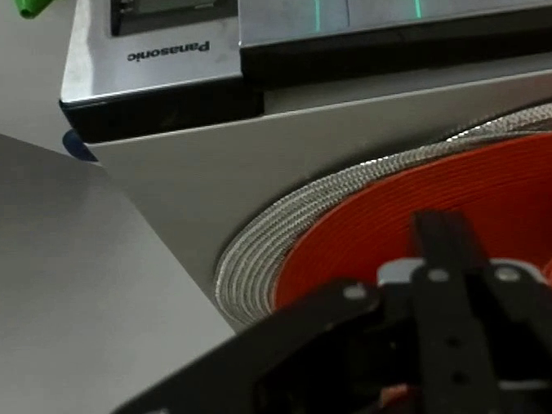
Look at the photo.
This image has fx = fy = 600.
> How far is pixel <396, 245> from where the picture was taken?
36.0 cm
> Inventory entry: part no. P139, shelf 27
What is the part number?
The part number is P139.
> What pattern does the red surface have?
It has thin concentric rings running around it.
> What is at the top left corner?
It is the tip of a bright green object, only partly in view.
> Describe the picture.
A dark gripper reaches over a round woven mat with a red center and silvery rim, on a pale surface beside a silver and black Panasonic device.
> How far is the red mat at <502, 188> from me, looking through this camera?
32.3 cm
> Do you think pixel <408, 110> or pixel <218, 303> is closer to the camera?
pixel <408, 110>
